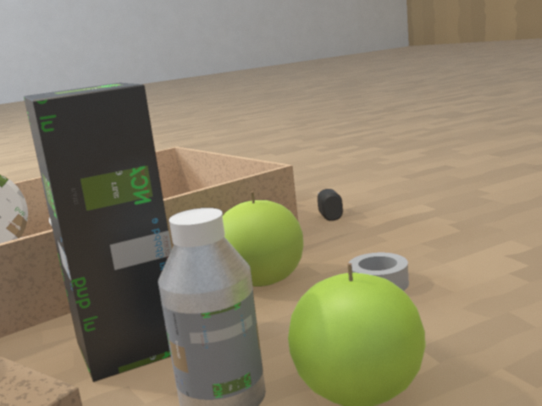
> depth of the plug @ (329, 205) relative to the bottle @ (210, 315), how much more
about 34.6 cm
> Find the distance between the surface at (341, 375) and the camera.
about 31.4 cm
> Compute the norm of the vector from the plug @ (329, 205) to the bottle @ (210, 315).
about 36.5 cm
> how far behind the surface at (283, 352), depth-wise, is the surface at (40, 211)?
about 32.4 cm
